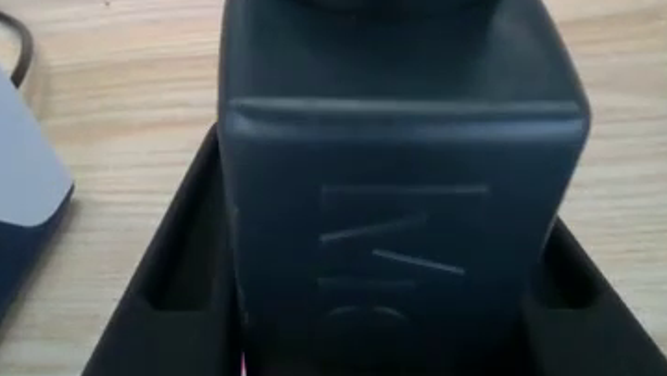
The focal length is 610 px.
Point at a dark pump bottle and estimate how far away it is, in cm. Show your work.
Position in the image: (404, 115)
Edge pixels: (221, 137), (586, 137)
Size in the image = 586 - 221 = 365 px
True size ~ 3.4 cm
Depth = focal length * true size / size in the image = 610 * 3.4 / 365 = 5.7 cm
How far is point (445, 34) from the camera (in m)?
0.06
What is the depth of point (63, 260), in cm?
19.2
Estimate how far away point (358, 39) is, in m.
0.06
